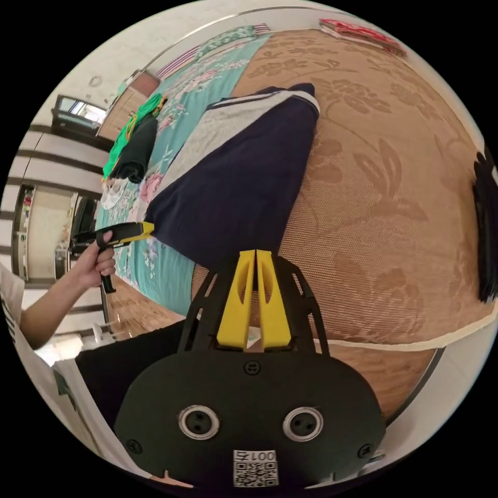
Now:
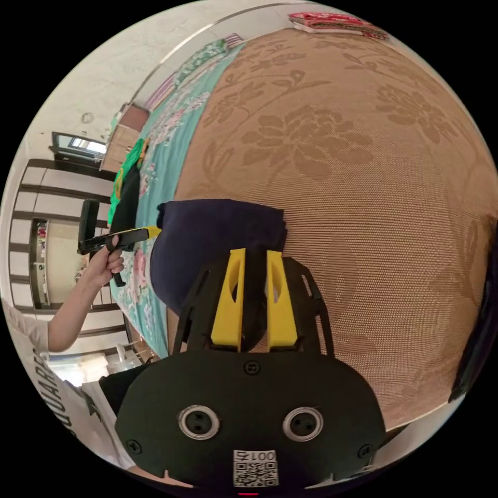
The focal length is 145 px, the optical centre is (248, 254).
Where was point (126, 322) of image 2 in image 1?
[104, 301]
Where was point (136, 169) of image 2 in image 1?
[152, 116]
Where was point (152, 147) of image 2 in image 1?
[176, 97]
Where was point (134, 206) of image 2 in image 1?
[152, 137]
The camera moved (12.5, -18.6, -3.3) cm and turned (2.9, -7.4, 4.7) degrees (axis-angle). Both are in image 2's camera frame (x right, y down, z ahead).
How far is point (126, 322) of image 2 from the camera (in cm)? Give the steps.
In image 1: (104, 301)
Lens distortion: too large to triangulate
Estimated depth ≈ 243.8 cm
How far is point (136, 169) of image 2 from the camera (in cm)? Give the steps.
In image 1: (152, 116)
Lens distortion: too large to triangulate
Estimated depth ≈ 56.5 cm
